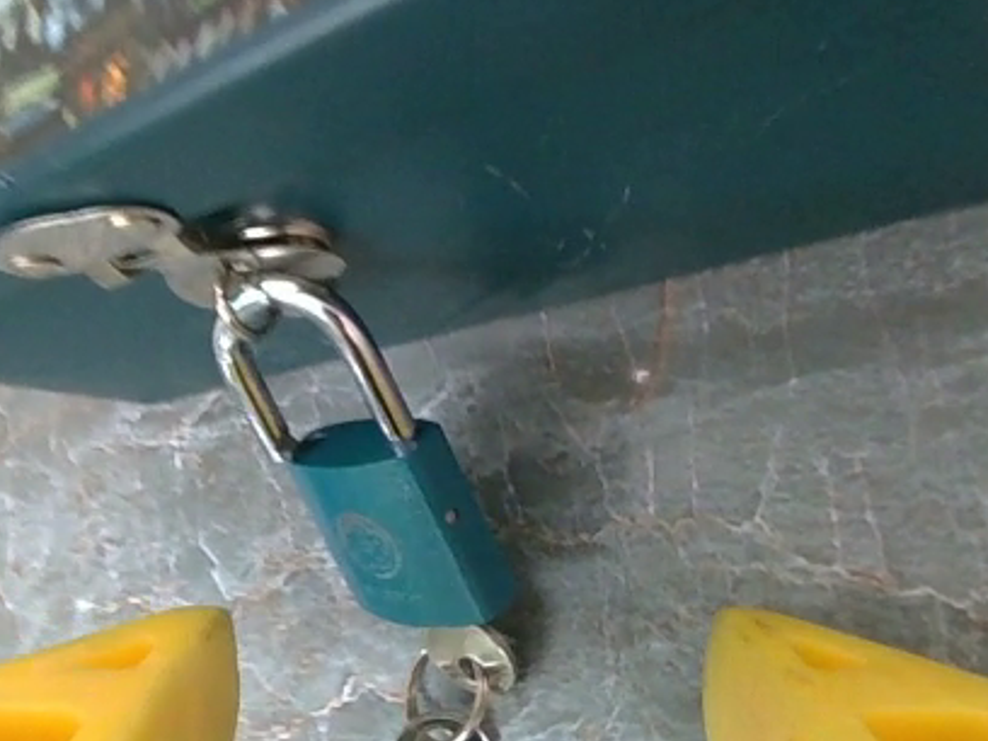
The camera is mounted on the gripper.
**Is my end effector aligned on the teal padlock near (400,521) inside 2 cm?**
yes

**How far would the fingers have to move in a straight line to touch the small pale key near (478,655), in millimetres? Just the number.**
34

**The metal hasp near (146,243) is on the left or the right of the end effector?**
left

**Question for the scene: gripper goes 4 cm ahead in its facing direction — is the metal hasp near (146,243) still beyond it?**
no

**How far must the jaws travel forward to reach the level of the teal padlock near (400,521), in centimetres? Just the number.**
2

